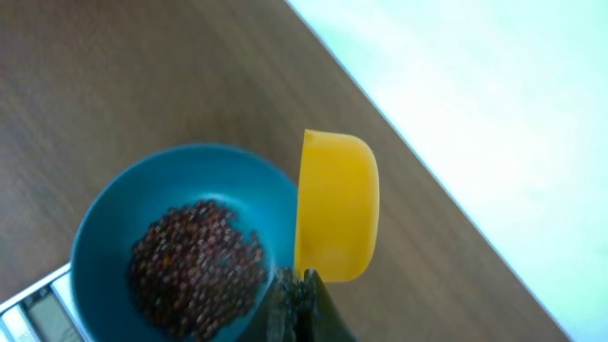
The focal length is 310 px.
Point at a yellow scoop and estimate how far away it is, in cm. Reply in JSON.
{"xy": [338, 191], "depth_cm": 10.7}
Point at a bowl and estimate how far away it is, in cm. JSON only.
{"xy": [193, 172], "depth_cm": 26.7}
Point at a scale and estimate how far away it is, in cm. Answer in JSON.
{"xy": [39, 316], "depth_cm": 24.0}
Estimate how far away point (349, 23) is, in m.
0.449
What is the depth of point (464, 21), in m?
0.338
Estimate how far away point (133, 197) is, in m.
0.243
